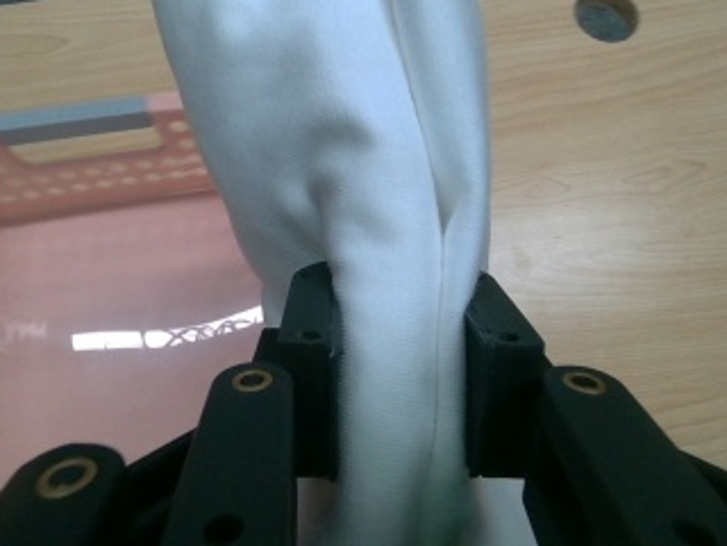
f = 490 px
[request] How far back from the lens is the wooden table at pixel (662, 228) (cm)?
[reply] 33.9 centimetres
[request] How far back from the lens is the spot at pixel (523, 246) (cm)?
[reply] 33.0 centimetres
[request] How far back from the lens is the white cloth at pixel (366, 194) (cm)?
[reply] 8.0 centimetres
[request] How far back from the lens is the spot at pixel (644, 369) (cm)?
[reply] 31.3 centimetres
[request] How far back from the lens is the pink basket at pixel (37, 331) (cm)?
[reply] 29.5 centimetres
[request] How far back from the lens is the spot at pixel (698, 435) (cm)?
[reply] 30.4 centimetres
